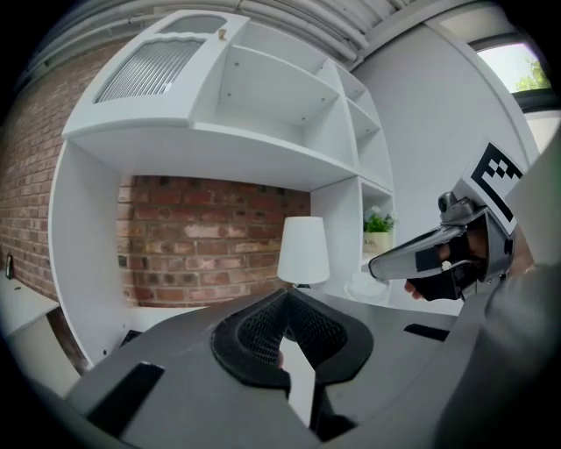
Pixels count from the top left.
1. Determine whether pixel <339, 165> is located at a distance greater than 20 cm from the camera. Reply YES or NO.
YES
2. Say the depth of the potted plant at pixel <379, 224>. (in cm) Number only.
44.0
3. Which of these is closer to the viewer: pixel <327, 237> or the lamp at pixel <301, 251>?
lamp at pixel <301, 251>
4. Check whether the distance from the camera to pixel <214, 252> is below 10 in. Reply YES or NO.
NO
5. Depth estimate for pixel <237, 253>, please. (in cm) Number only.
47.9
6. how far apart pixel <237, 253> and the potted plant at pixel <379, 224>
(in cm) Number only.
54.9
